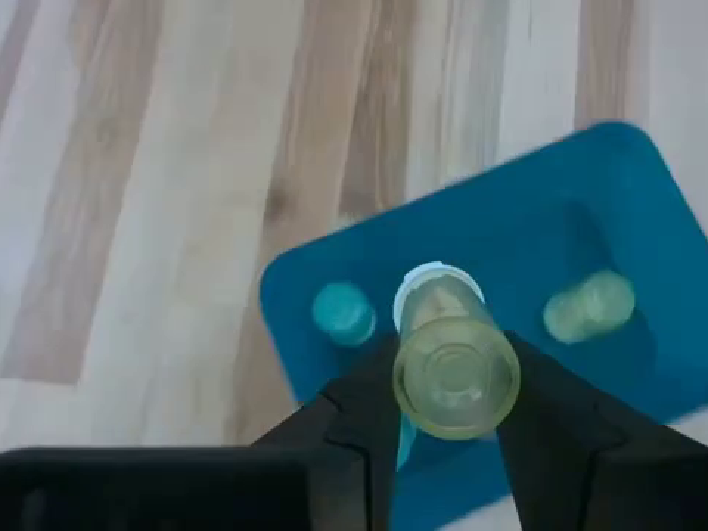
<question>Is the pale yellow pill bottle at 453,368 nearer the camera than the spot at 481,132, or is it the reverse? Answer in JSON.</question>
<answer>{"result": "pale yellow pill bottle at 453,368"}</answer>
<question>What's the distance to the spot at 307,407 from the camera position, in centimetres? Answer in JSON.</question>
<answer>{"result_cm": 7.1}</answer>
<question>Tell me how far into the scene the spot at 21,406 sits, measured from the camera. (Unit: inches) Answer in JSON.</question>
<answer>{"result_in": 11.0}</answer>
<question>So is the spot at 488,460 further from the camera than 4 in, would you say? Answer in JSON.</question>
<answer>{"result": true}</answer>
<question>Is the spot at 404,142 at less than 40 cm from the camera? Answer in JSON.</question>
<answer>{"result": true}</answer>
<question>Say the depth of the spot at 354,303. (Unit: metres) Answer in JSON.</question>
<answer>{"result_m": 0.199}</answer>
